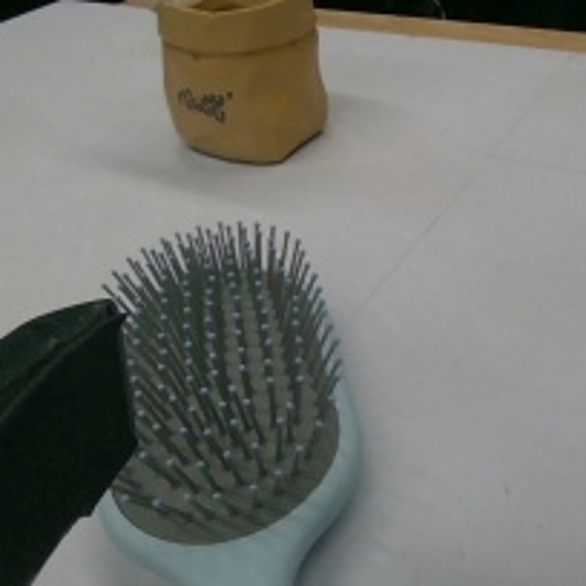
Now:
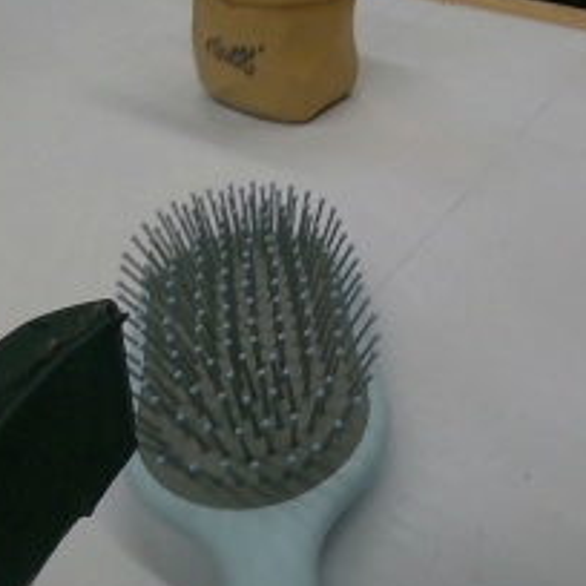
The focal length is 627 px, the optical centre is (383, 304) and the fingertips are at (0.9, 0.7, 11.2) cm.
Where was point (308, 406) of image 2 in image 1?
[275, 435]
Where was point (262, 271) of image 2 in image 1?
[229, 307]
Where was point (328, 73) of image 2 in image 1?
[297, 112]
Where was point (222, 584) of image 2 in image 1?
out of view
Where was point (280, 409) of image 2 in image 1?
[245, 440]
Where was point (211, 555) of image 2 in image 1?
out of view
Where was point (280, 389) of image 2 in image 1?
[245, 420]
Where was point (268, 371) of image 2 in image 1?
[232, 403]
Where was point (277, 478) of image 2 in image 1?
[247, 509]
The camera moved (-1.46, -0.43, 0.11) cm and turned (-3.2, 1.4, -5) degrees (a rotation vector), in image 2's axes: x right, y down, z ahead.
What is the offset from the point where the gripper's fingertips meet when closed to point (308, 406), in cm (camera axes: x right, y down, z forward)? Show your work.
Match in image 1: (275, 435)
Lens distortion: small
With the camera's turn undone = (275, 435) rotated by (3.2, -1.4, 5) degrees = (251, 389)
Disparity in x = 251 - 308 = -57 px
Pixels from centre = 251 - 383 = -132 px
Depth = (focal length × move right - pixels from centre × move ahead) / disparity = (627 × (-1.46) - (-132) × 0.11) / (-57) = (-915.42 - (-14.52)) / (-57) = -900.9 / (-57) = 15.8 cm
Right of the camera = (x - centre x) × depth / focal length = (308 - 383) × 15.8 / 627 = -1.9 cm
Down from the camera = (y - centre y) × depth / focal length = (406 - 304) × 15.8 / 627 = 2.6 cm
Offset = (right, down, depth) - fingertips = (-1.9, 2.6, 15.8) - (0.9, 0.7, 11.2) = (-2.8, 1.9, 4.6) cm
Between the fingers? no
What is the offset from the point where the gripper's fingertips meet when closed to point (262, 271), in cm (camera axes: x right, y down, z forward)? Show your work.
Match in image 1: (229, 307)
Lens distortion: small
With the camera's turn undone = (229, 307) rotated by (3.2, -1.4, 5) degrees = (214, 258)
Disparity in x = 214 - 262 = -48 px
Pixels from centre = 214 - 383 = -169 px
Depth = (focal length × move right - pixels from centre × move ahead) / disparity = (627 × (-1.46) - (-169) × 0.11) / (-48) = (-915.42 - (-18.59)) / (-48) = -896.83 / (-48) = 18.7 cm
Right of the camera = (x - centre x) × depth / focal length = (262 - 383) × 18.7 / 627 = -3.6 cm
Down from the camera = (y - centre y) × depth / focal length = (271 - 304) × 18.7 / 627 = -1.0 cm
Offset = (right, down, depth) - fingertips = (-3.6, -1.0, 18.7) - (0.9, 0.7, 11.2) = (-4.5, -1.7, 7.5) cm
Between the fingers? no
